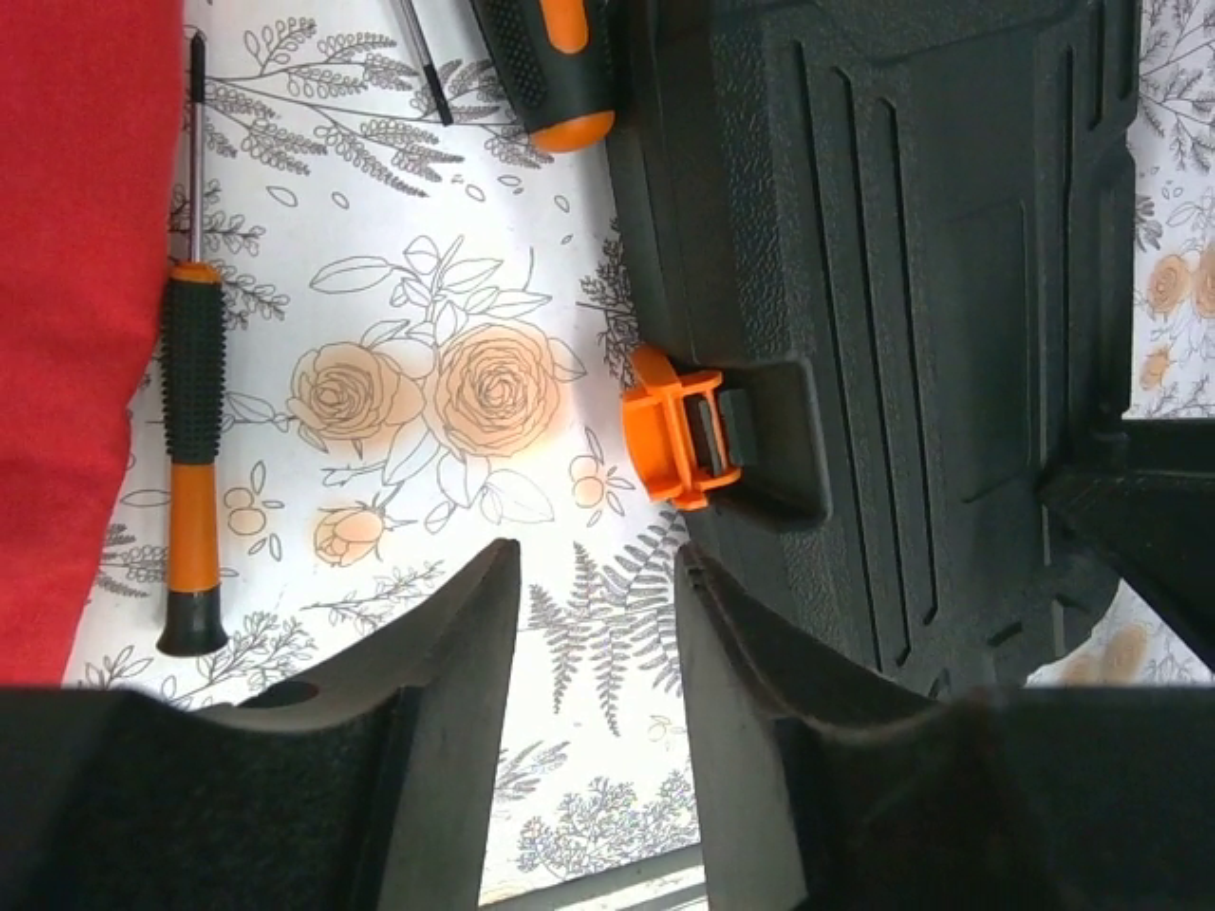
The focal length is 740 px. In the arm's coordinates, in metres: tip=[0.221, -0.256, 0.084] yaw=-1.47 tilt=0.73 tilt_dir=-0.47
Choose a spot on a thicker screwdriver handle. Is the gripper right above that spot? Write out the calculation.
Thicker screwdriver handle: at (551, 65)
Spot straight below the gripper: (483, 465)
Error right in the image ≈ 0.012 m
Error up in the image ≈ 0.101 m
Image right, in the arm's axes = (cos(yaw), sin(yaw)) = (cos(-1.47), sin(-1.47)) = (0.101, -0.995)
Image up, in the arm's axes = (-sin(yaw), cos(yaw)) = (0.995, 0.101)
Move = error right * image right + error up * image up = 0.012 * (0.101, -0.995) + 0.101 * (0.995, 0.101) = (0.102, -0.002) m
New position = tip + move = (0.221, -0.256) + (0.102, -0.002) = (0.323, -0.258) m
Length of the move = sqrt(0.102^2 + (-0.002)^2) = 0.102 m
Lined up (within 0.02 m)? 0.102 >= 0.02, so no
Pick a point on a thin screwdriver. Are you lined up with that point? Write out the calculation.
Thin screwdriver: at (192, 475)
Spot straight below the gripper: (483, 465)
Error right in the image ≈ -0.073 m
Error up in the image ≈ 0.009 m
Image right, in the arm's axes = (cos(yaw), sin(yaw)) = (cos(-1.47), sin(-1.47)) = (0.101, -0.995)
Image up, in the arm's axes = (-sin(yaw), cos(yaw)) = (0.995, 0.101)
Move = error right * image right + error up * image up = -0.073 * (0.101, -0.995) + 0.009 * (0.995, 0.101) = (0.002, 0.074) m
New position = tip + move = (0.221, -0.256) + (0.002, 0.074) = (0.223, -0.182) m
Length of the move = sqrt(0.002^2 + 0.074^2) = 0.074 m
Lined up (within 0.02 m)? 0.074 >= 0.02, so no
